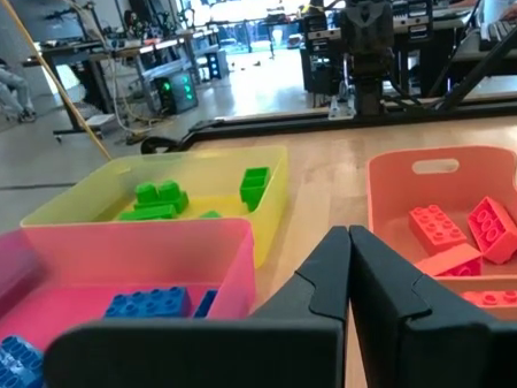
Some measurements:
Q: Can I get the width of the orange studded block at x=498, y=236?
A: 3.5 cm
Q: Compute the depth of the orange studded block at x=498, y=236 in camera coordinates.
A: 31.6 cm
